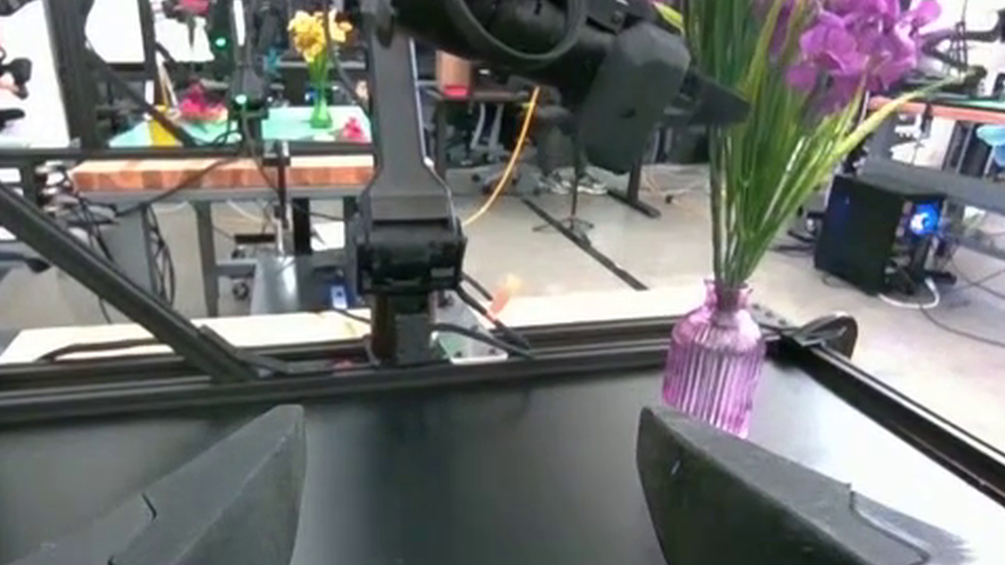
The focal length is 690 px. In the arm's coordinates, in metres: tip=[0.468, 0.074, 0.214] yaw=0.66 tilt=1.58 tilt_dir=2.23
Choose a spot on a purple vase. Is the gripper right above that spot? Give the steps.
Purple vase: at (715, 361)
Where the gripper would land: below the picture
Gap right in the picture ~ 0.180 m
Gap up in the picture ~ 0.316 m
Picture right, in the arm's axes = (cos(yaw), sin(yaw)) = (cos(0.66), sin(0.66)) = (0.790, 0.613)
Picture up, in the arm's axes = (-sin(yaw), cos(yaw)) = (-0.613, 0.790)
Move = gap right * picture right + gap up * picture up = 0.180 * (0.790, 0.613) + 0.316 * (-0.613, 0.790) = (-0.052, 0.360) m
New position = tip + move = (0.468, 0.074) + (-0.052, 0.360) = (0.416, 0.434) m
Distance to move = sqrt((-0.052)**2 + 0.360**2) = 0.364 m
Lined up (within 0.02 m)? 0.364 >= 0.02, so no
